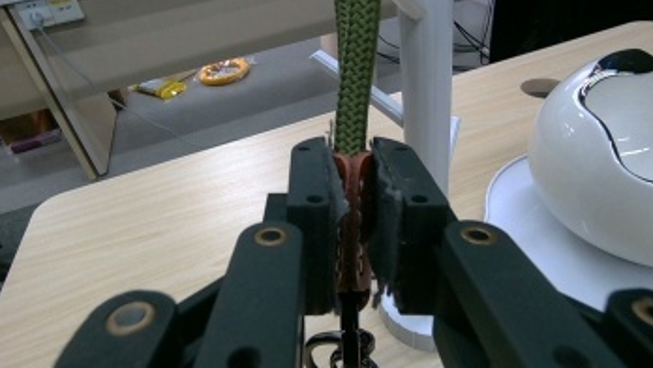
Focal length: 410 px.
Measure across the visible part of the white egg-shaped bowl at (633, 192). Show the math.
Actual size ≈ 11.5 cm
Opposite edges: (621, 51), (621, 256)
Apparent size = 256 − 51 = 205 px
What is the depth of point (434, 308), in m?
0.08
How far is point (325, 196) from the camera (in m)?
0.08
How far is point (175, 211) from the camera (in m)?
0.36
